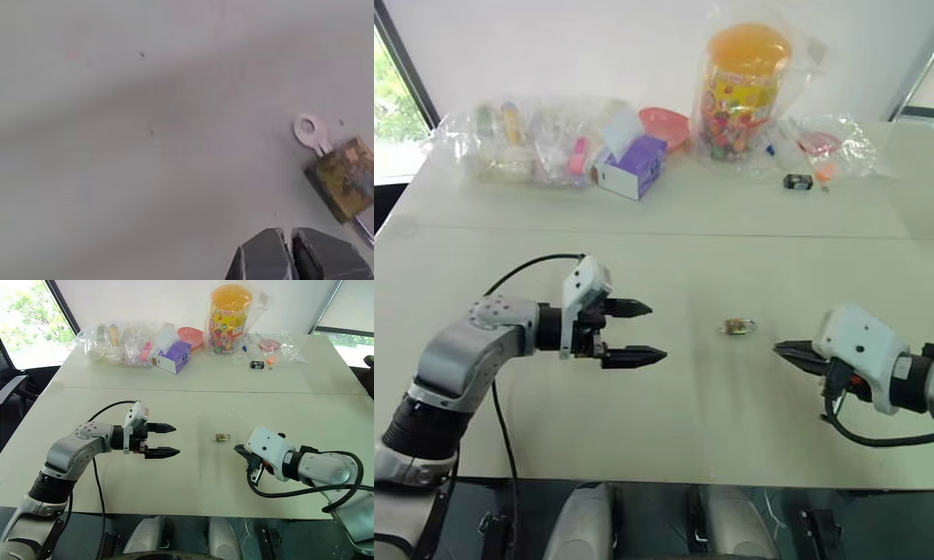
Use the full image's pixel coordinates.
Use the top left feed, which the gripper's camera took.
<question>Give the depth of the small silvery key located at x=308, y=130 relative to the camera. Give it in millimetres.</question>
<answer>Around 194 mm.</answer>
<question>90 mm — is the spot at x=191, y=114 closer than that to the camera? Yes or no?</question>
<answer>No.</answer>
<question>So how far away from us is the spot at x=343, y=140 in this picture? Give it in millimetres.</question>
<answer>Around 194 mm.</answer>
